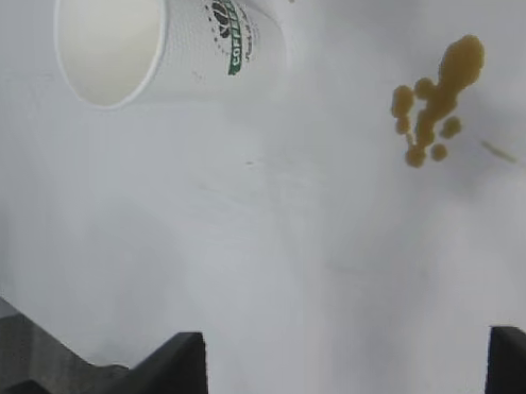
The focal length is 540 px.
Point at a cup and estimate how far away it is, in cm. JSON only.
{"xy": [133, 45], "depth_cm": 28.7}
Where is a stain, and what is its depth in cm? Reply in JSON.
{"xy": [461, 66], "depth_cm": 29.2}
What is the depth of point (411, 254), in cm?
32.0
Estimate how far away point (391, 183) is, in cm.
32.2
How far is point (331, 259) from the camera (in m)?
0.348
